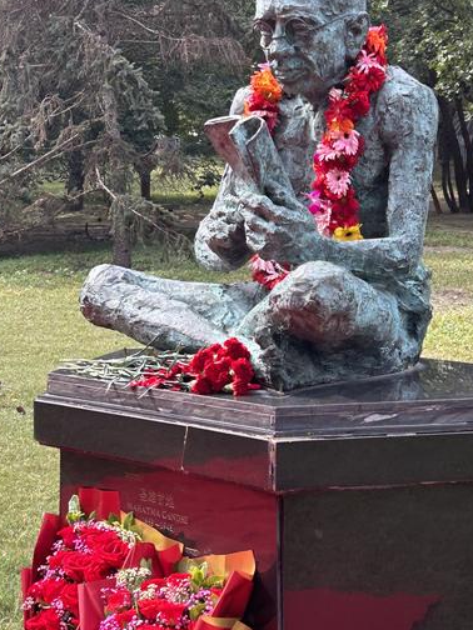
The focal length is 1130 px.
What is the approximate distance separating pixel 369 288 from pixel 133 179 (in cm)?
1380

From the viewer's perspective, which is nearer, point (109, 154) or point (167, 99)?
point (109, 154)

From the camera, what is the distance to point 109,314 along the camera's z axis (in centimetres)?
402

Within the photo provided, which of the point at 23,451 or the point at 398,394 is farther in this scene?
the point at 23,451

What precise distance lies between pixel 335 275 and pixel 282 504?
0.69m

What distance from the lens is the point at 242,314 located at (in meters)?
3.99

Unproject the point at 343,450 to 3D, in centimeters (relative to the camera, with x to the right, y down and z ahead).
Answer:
(30, 38, 319)

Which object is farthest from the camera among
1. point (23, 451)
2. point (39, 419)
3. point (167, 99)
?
point (167, 99)

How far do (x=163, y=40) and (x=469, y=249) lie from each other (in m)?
5.94

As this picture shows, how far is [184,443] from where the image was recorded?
3.41m

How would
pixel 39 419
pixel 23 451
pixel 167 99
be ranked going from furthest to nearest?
pixel 167 99
pixel 23 451
pixel 39 419

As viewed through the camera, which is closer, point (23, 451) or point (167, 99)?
point (23, 451)

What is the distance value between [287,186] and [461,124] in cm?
2252

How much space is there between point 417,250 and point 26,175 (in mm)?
13326

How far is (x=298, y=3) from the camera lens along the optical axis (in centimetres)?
363

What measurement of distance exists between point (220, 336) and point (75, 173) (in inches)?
595

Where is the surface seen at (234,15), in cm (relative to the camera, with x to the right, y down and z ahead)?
(-3, -447, 1674)

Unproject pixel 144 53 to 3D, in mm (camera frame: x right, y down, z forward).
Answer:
(-1479, -4224, 18198)

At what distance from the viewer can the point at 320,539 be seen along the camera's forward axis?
10.7 feet

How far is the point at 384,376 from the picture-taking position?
147 inches

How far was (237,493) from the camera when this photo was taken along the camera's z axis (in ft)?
10.9

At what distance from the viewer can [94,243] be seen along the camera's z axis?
20028mm

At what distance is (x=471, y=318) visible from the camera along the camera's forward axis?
38.3 ft
